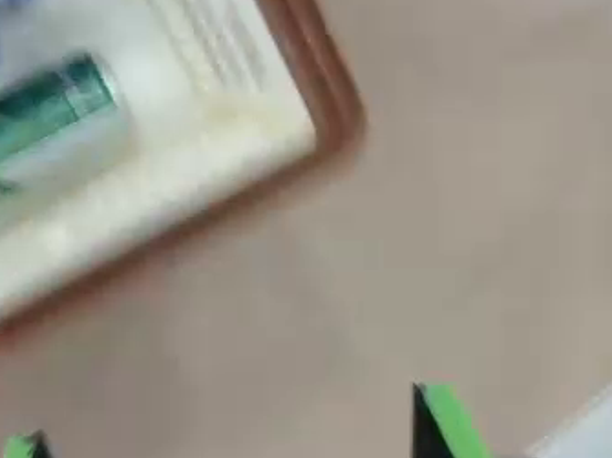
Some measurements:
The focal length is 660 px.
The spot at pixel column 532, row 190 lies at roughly 50.5 cm from the camera.
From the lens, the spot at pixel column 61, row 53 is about 34.8 cm away.
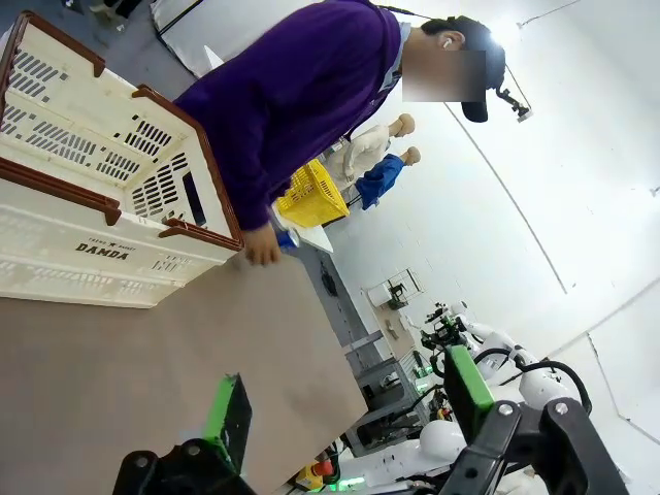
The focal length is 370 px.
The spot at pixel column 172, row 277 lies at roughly 47.0 cm from the camera.
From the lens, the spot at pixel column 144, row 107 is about 46.5 cm away.
